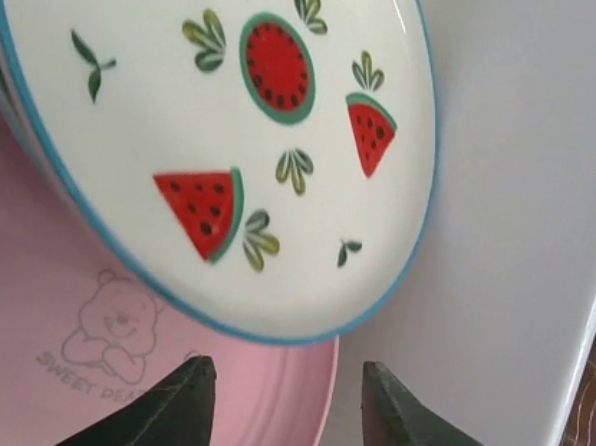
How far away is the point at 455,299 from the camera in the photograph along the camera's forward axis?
25.4 cm

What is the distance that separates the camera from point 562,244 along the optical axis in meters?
0.228

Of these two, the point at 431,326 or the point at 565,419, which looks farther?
the point at 431,326

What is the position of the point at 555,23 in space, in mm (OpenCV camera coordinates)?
(113, -87, 249)

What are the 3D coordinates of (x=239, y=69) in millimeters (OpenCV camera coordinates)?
(-20, -53, 202)

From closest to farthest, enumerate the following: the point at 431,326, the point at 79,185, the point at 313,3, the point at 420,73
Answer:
the point at 79,185 → the point at 313,3 → the point at 431,326 → the point at 420,73

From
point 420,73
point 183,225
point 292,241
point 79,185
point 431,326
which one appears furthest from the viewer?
point 420,73

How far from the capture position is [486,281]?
246 mm

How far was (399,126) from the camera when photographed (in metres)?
0.266

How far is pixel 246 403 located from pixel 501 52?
0.654 ft

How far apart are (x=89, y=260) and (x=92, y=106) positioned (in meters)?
0.059

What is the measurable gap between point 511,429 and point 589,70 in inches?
6.06

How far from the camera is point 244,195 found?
0.646ft

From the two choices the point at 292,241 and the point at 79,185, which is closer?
the point at 79,185

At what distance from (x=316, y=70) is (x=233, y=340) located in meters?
0.117

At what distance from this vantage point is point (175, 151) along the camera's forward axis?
17.8 centimetres

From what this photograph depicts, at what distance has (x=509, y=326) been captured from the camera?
234mm

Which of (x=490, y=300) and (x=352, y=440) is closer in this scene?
(x=490, y=300)

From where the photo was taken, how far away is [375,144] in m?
0.252

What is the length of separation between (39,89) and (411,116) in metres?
0.174

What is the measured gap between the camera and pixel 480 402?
9.20 inches

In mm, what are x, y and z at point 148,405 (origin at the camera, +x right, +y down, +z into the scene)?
(-28, 35, 104)
